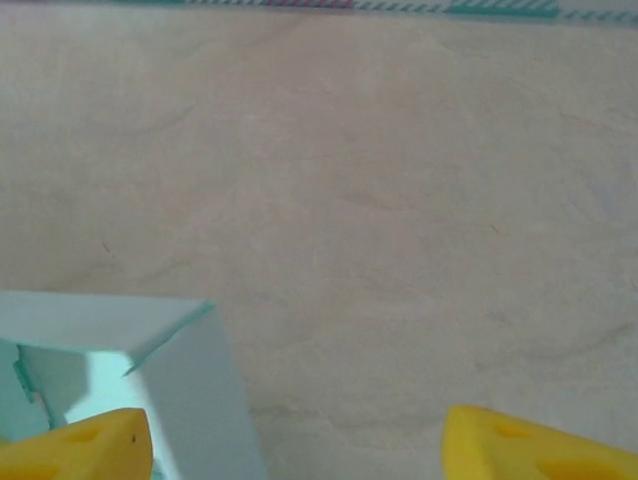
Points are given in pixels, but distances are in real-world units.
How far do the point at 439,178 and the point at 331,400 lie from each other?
171 millimetres

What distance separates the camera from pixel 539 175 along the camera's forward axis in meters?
0.353

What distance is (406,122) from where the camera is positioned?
0.385 m

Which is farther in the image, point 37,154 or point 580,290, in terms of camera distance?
point 37,154

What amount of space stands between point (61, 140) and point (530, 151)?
0.376 meters

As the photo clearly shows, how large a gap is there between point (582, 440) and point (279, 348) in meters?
0.251

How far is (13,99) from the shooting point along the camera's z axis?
1.463ft

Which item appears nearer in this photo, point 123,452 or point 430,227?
point 123,452

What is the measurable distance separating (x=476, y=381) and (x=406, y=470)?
0.214 ft

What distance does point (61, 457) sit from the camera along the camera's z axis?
2.74 inches

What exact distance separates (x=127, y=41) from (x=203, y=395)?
1.334 feet

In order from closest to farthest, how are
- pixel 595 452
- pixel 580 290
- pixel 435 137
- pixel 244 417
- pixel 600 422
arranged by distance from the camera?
pixel 595 452
pixel 244 417
pixel 600 422
pixel 580 290
pixel 435 137

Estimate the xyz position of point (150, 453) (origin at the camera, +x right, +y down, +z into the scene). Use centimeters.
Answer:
(-3.3, 4.1, 9.3)

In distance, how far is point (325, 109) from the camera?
399 mm

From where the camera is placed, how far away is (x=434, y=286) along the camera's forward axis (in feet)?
1.066

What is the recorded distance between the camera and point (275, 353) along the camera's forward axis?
1.034 feet

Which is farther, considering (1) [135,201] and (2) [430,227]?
(1) [135,201]

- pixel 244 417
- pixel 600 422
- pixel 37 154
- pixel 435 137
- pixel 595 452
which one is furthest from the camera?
pixel 37 154

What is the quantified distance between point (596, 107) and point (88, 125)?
0.404 m

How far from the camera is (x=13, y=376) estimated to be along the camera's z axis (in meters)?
0.238

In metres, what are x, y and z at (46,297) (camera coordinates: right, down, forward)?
(-0.119, 0.025, 0.209)

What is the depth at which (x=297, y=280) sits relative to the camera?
0.336 m

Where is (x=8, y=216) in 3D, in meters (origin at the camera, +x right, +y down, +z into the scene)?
(-0.251, -0.019, 0.386)
